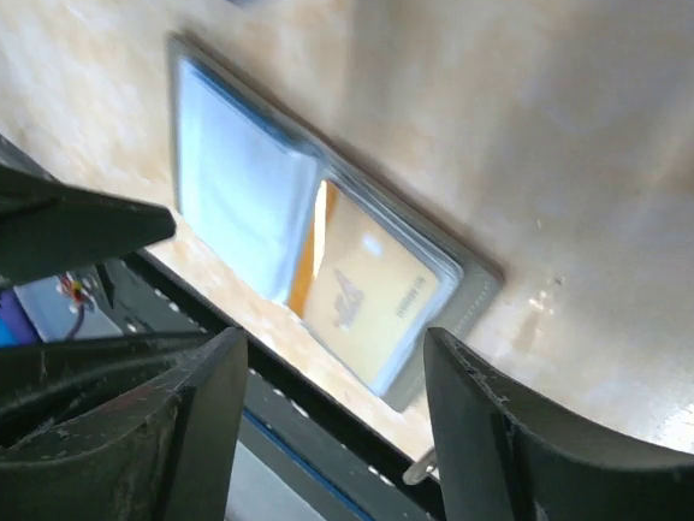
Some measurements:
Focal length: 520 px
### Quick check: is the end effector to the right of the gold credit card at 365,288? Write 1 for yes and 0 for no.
0

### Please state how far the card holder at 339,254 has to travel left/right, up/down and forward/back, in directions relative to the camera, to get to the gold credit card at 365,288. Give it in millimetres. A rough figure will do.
Right by 10 mm, down by 13 mm and back by 1 mm

